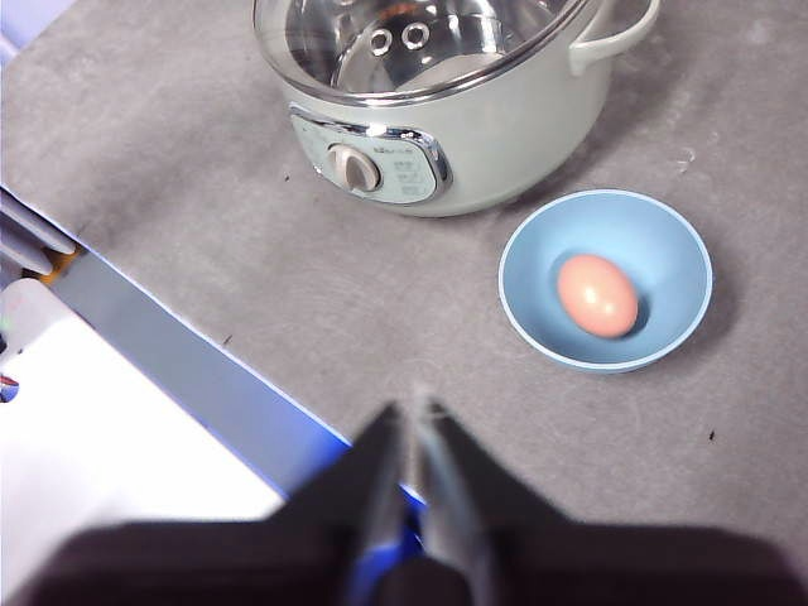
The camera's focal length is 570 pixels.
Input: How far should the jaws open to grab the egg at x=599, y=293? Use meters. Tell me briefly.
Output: Maybe 0.059 m.
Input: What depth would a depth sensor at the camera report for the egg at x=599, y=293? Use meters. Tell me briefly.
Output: Estimated at 0.356 m.
